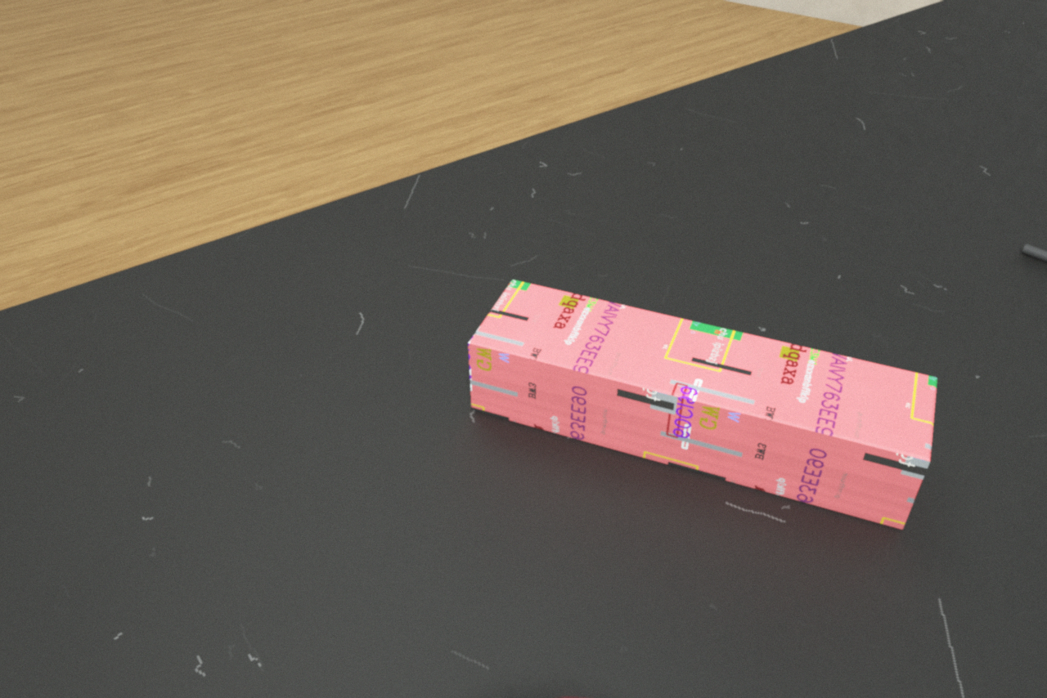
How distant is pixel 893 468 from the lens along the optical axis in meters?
0.315

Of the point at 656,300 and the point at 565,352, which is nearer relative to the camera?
the point at 565,352

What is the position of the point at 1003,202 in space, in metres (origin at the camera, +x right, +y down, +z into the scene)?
(0.259, -0.079, 0.502)

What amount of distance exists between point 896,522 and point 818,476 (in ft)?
0.105

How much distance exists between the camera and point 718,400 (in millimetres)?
329

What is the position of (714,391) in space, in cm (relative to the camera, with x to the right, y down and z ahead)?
(6.8, 1.5, 33.3)

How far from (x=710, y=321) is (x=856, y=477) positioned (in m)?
0.119

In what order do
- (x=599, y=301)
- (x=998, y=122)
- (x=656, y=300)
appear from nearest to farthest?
(x=599, y=301), (x=656, y=300), (x=998, y=122)

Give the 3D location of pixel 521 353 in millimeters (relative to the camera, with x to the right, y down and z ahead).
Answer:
(-1, 2, 349)

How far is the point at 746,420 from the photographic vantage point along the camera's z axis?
1.070 ft

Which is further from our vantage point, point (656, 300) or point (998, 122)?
point (998, 122)

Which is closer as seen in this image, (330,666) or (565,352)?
(330,666)

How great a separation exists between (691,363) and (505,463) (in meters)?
0.080

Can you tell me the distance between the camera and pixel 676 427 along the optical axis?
1.118 ft

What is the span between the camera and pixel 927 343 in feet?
1.346

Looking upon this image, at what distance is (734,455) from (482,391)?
0.100m

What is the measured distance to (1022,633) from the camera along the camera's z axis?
0.299 meters

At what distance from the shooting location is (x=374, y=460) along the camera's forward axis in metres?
0.357

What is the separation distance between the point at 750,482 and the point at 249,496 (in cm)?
18.6

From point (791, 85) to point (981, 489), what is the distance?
13.94 inches

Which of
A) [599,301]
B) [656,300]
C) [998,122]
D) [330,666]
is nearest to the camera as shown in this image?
[330,666]

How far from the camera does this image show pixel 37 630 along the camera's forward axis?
30.0 cm

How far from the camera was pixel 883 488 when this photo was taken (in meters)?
0.322
